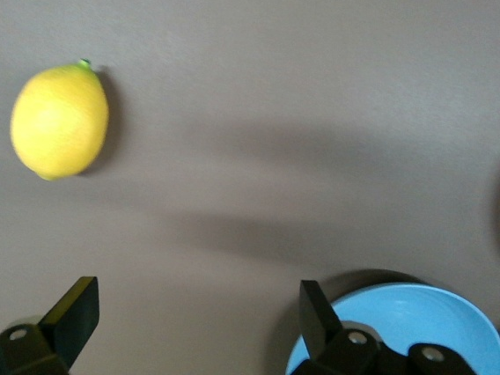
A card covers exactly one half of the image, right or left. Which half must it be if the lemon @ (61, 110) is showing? right
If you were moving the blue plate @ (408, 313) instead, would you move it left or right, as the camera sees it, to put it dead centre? left
